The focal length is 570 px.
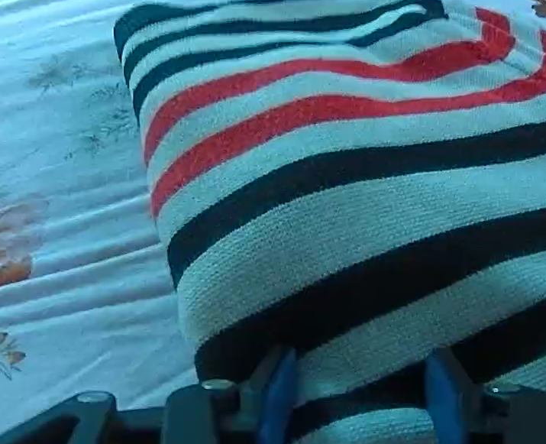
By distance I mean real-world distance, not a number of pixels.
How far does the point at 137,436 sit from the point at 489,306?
110 millimetres

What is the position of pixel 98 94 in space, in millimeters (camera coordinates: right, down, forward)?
(-112, -79, 341)

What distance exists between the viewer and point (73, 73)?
362 mm

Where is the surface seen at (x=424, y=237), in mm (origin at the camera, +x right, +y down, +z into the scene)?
(47, 5, 175)

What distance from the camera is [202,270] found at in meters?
0.182

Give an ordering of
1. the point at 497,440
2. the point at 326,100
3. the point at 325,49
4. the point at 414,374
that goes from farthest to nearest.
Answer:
the point at 325,49
the point at 326,100
the point at 414,374
the point at 497,440

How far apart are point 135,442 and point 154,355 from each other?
109mm

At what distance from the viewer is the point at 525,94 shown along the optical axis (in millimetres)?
235

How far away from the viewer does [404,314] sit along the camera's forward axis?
6.23 inches

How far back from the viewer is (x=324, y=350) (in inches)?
6.17

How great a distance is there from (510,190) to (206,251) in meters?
0.109

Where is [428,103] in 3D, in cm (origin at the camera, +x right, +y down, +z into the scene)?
(6.4, -5.0, 22.9)

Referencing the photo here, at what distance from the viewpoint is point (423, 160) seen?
0.657 ft

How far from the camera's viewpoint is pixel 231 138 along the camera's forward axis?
0.217 meters

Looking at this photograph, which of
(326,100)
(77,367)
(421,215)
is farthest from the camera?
(326,100)

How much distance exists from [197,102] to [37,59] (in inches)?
8.28

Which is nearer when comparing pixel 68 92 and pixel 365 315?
pixel 365 315

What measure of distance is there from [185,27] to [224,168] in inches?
5.21

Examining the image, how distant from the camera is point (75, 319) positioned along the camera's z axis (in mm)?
222

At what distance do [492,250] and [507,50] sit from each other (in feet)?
0.470

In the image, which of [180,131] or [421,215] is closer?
[421,215]

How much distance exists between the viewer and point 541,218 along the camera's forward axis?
18.3cm

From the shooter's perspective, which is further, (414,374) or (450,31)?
(450,31)
